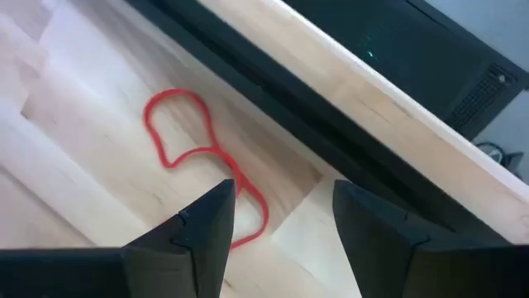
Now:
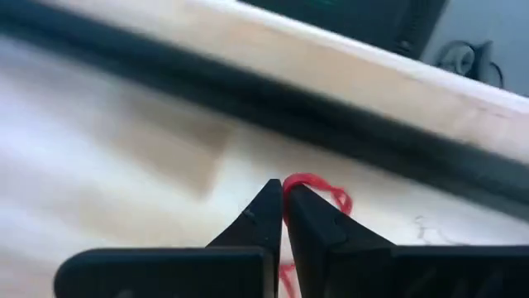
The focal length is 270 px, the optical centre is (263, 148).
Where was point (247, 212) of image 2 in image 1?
on the gripper
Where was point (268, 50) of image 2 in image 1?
[391, 124]
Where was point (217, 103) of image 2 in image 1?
[333, 156]
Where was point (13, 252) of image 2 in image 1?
[58, 210]
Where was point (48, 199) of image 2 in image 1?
[116, 175]
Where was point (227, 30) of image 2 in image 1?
[361, 93]
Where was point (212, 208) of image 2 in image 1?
[273, 242]
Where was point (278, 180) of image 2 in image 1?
on the gripper
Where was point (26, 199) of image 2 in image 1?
[95, 167]
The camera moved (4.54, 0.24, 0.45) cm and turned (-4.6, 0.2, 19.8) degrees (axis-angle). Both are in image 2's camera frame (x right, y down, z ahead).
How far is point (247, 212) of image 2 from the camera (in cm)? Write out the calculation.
In image 1: it moves with the camera, so can't triangulate
Depth by eye ≈ 7.6 cm
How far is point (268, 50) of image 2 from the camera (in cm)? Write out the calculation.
In image 1: (391, 124)
Lens distortion: small
Without the rotation = (391, 124) rotated by (4.6, -0.2, -19.8) degrees = (372, 60)
Parallax in x = 372 - 268 = 104 px
Pixels from centre = 372 - 263 = 109 px
Depth = (focal length * move right - pixels from centre * move ahead) / parallax = (270 * 4.54 - 109 * 0.45) / 104 = (1225.8 - 49.05) / 104 = 1176.75 / 104 = 11.3 cm
